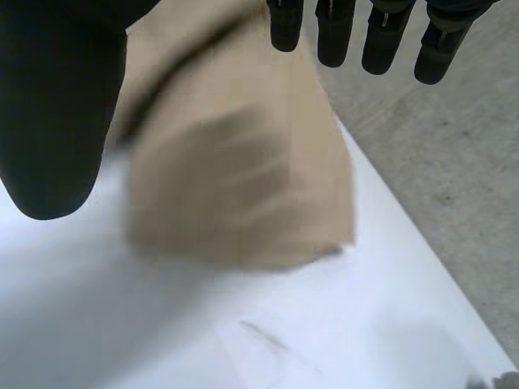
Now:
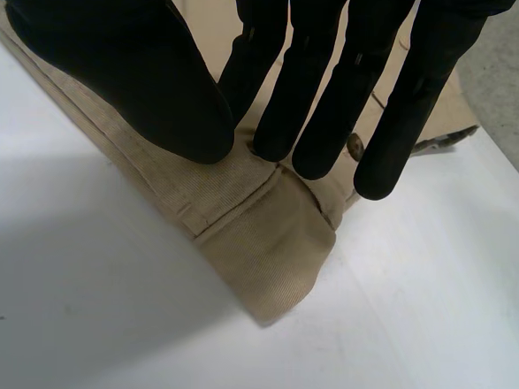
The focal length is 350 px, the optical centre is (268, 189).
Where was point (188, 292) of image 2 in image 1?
out of view
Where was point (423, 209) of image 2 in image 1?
[356, 364]
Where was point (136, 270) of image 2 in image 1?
out of view
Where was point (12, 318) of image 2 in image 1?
out of view
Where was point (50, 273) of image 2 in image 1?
out of view
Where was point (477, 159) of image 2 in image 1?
[401, 262]
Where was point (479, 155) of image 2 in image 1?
[403, 253]
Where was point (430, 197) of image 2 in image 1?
[361, 343]
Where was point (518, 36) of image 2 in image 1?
[431, 137]
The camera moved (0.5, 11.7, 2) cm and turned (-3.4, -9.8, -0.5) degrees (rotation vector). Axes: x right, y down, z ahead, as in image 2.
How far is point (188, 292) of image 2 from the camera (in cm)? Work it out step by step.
Same point in image 1: out of view, so can't triangulate
Depth ≈ 12.3 cm
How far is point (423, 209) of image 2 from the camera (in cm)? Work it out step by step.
Same point in image 1: (356, 364)
Lens distortion: small
With the camera's turn undone = (356, 364) rotated by (3.4, 9.8, 0.5) degrees = (418, 349)
Shift in y = 349 - 209 = 140 px
Pixels from centre = 349 - 189 = 160 px
Depth = (focal length · move down - pixels from centre · move ahead) / shift = (350 · 11.7 - 160 · 2) / 140 = (4095 - 320) / 140 = 3775 / 140 = 27.0 cm
